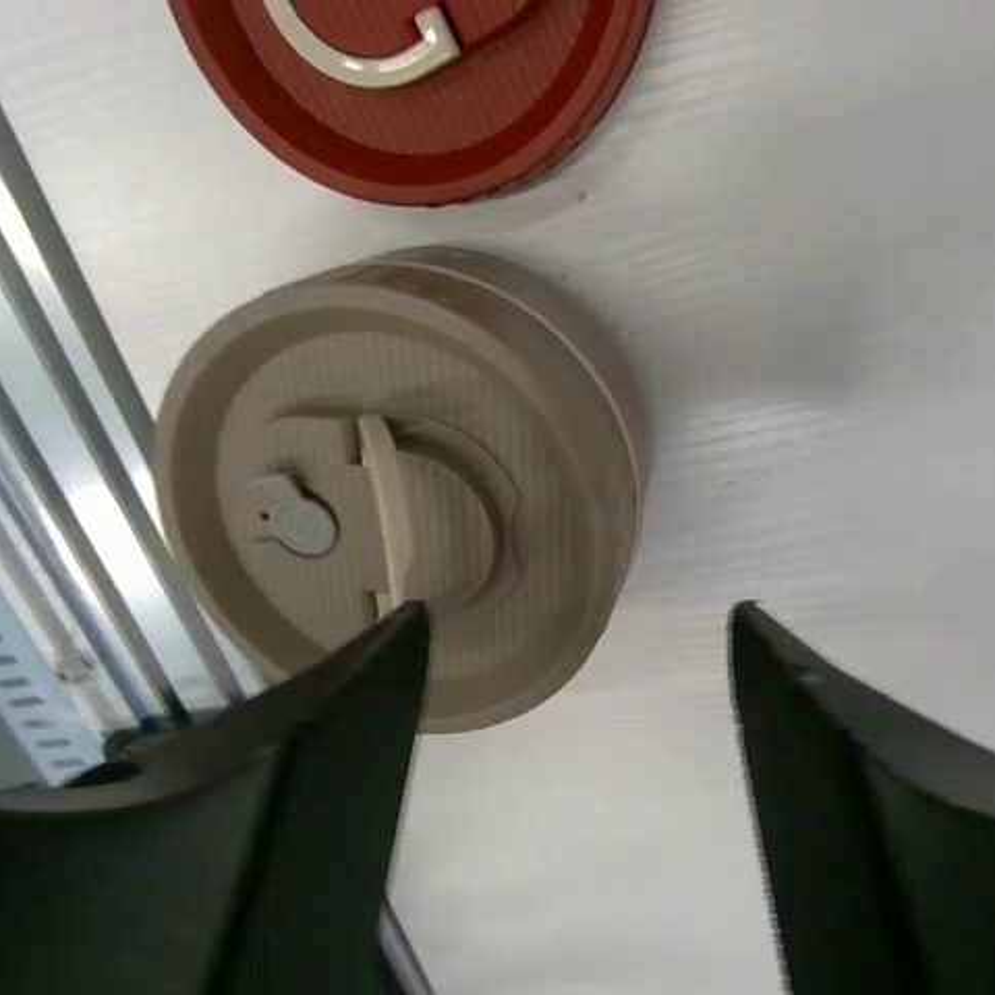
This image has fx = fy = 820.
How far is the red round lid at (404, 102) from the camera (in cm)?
20.1
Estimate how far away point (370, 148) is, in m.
0.203
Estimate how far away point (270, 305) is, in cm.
17.0
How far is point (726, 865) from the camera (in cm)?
30.6
